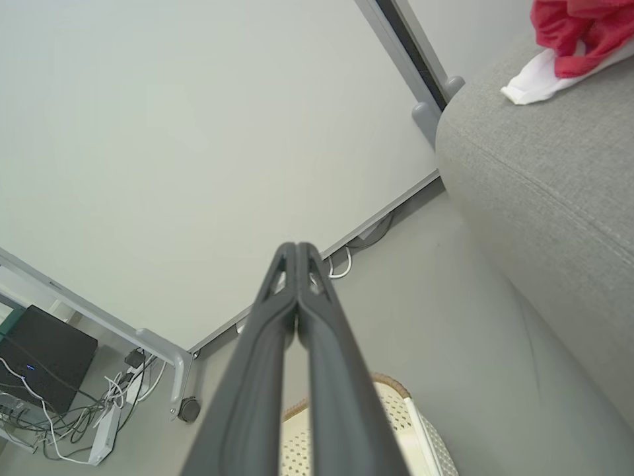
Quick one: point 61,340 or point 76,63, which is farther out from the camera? Point 61,340
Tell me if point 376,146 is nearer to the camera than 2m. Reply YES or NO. YES
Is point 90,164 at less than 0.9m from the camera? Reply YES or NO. YES
